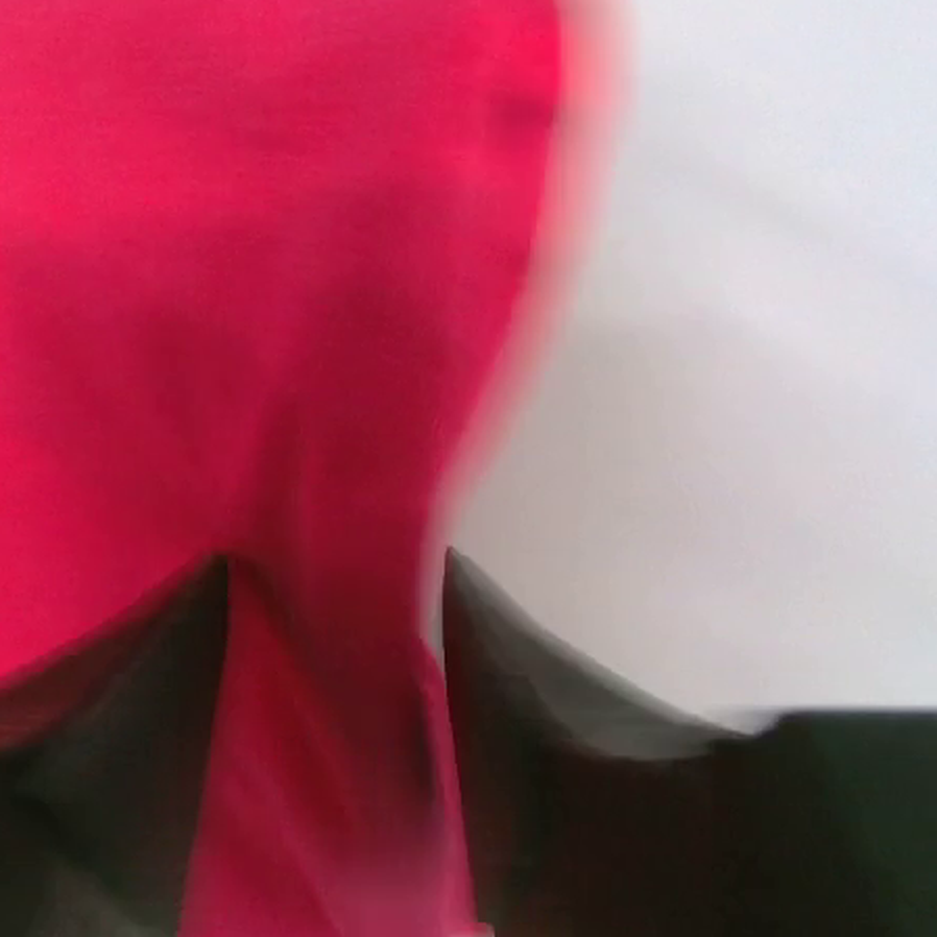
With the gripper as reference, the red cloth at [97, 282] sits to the left.
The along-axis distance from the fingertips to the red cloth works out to four centimetres.
